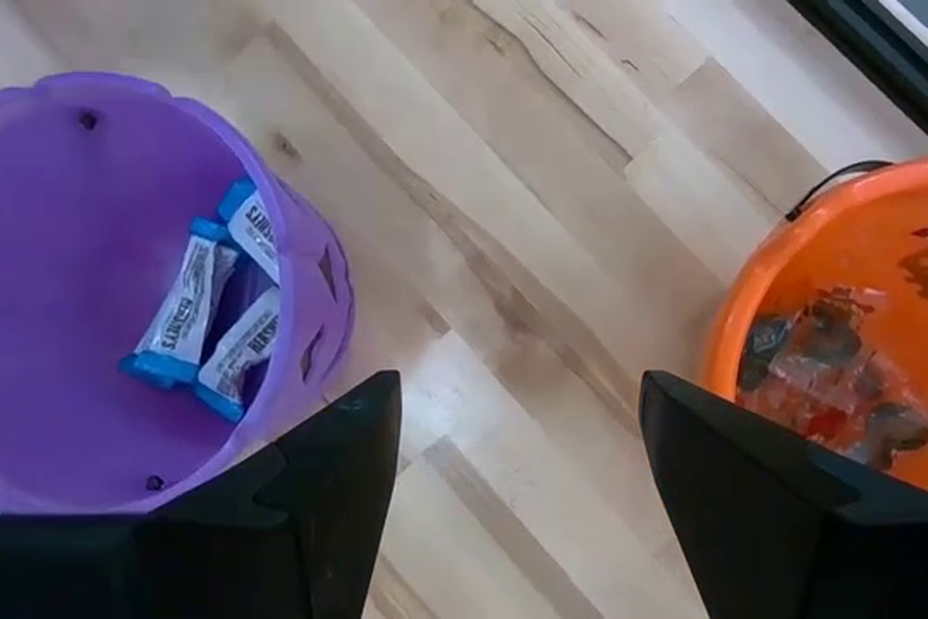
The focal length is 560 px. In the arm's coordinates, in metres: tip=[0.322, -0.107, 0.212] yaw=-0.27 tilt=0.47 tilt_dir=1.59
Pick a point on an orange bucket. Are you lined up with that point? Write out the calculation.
Orange bucket: at (915, 234)
Going straight down, the gripper lands at: (556, 371)
Gap right in the picture ~ 0.151 m
Gap up in the picture ~ 0.059 m
Picture right, in the arm's axes = (cos(yaw), sin(yaw)) = (cos(-0.27), sin(-0.27)) = (0.964, -0.267)
Picture up, in the arm's axes = (-sin(yaw), cos(yaw)) = (0.267, 0.964)
Move = gap right * picture right + gap up * picture up = 0.151 * (0.964, -0.267) + 0.059 * (0.267, 0.964) = (0.161, 0.017) m
New position = tip + move = (0.322, -0.107) + (0.161, 0.017) = (0.483, -0.090) m
Length of the move = sqrt(0.161**2 + 0.017**2) = 0.162 m
Lined up (within 0.02 m)? 0.162 >= 0.02, so no
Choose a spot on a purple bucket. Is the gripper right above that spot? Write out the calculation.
Purple bucket: at (85, 160)
Going straight down, the gripper lands at: (556, 371)
Gap right in the picture ~ -0.219 m
Gap up in the picture ~ 0.100 m
Picture right, in the arm's axes = (cos(yaw), sin(yaw)) = (cos(-0.27), sin(-0.27)) = (0.964, -0.267)
Picture up, in the arm's axes = (-sin(yaw), cos(yaw)) = (0.267, 0.964)
Move = gap right * picture right + gap up * picture up = -0.219 * (0.964, -0.267) + 0.100 * (0.267, 0.964) = (-0.184, 0.155) m
New position = tip + move = (0.322, -0.107) + (-0.184, 0.155) = (0.138, 0.048) m
Length of the move = sqrt((-0.184)**2 + 0.155**2) = 0.241 m
Lined up (within 0.02 m)? 0.241 >= 0.02, so no
